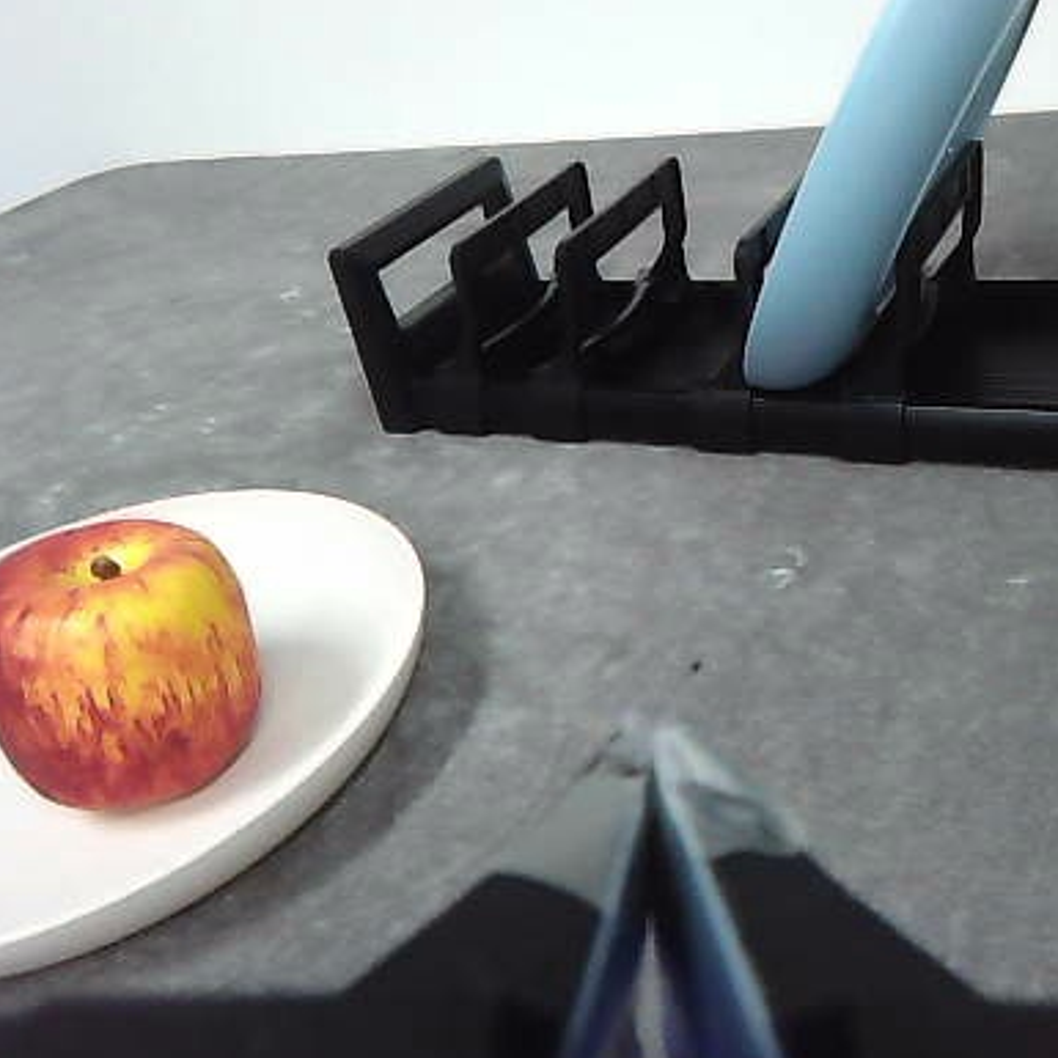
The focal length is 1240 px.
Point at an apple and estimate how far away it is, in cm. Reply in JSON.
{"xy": [111, 630], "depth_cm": 30.2}
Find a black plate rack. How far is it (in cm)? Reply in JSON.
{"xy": [1026, 372], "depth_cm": 45.5}
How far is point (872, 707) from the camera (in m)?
0.325
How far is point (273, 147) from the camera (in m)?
0.973
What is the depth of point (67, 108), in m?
1.010
